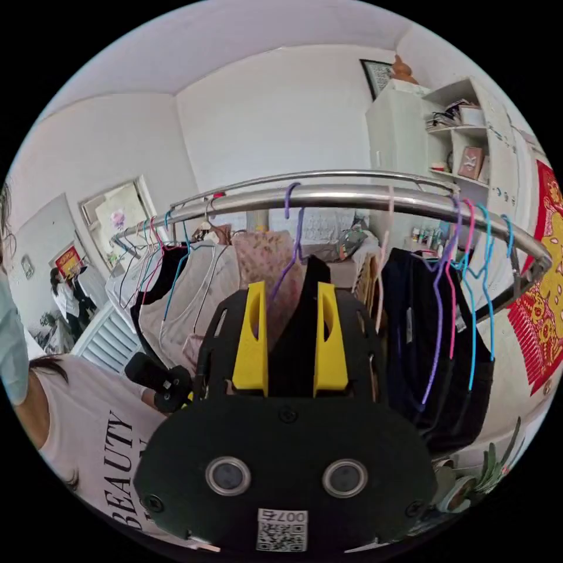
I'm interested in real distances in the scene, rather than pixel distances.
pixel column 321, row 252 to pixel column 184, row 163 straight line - 2.52m
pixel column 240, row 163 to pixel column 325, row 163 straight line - 1.20m
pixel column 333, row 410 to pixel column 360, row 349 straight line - 0.03m
